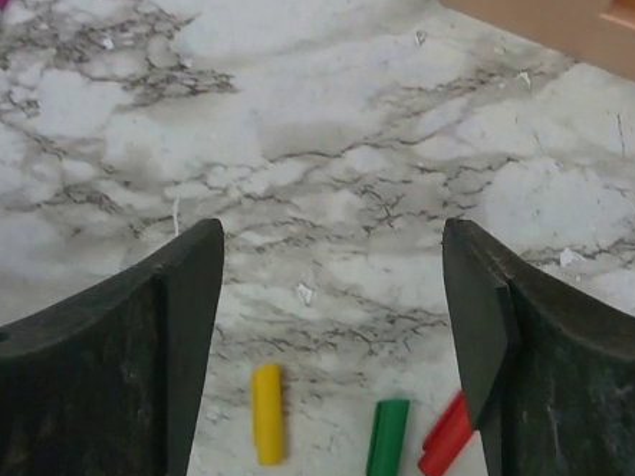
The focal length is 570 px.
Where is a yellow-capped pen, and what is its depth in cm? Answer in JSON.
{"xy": [265, 381], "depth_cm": 25.2}
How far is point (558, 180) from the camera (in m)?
0.266
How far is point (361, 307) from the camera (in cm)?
26.4
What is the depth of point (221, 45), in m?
0.320
